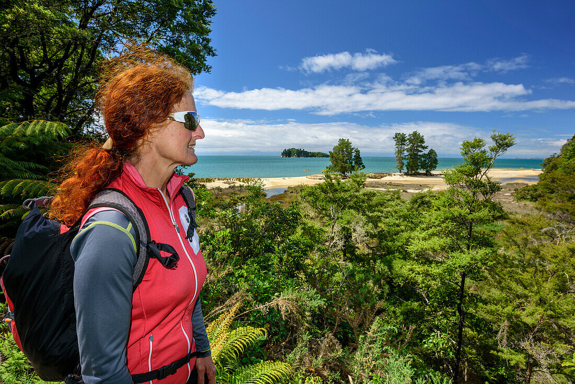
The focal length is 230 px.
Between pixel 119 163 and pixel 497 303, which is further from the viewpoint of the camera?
pixel 497 303

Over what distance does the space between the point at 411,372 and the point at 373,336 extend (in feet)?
2.75

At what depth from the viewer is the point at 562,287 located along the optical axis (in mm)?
9305

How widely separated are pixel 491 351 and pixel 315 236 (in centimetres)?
983

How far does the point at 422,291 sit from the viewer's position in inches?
423

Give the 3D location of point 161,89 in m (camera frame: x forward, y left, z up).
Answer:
(1.19, 0.64, 0.52)

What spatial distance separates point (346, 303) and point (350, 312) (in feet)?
1.36

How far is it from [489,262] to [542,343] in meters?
4.01

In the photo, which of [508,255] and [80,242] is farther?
[508,255]

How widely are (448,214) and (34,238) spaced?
11599mm

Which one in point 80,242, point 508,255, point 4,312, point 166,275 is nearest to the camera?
point 80,242

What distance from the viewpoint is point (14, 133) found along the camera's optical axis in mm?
4289

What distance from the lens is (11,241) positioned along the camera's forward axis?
4.02m

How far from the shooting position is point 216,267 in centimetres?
408

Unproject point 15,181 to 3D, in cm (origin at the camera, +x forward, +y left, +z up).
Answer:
(401, 465, 18)

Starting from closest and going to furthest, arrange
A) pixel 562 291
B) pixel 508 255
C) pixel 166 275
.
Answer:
pixel 166 275
pixel 562 291
pixel 508 255

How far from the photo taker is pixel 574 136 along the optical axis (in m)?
31.2

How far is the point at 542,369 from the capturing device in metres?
9.09

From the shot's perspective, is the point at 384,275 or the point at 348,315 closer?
the point at 348,315

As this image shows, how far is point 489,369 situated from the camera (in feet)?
35.6

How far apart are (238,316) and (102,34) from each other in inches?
389

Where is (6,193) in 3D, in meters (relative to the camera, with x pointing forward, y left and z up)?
(3.89, 4.67, -0.03)

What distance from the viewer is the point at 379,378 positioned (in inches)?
146
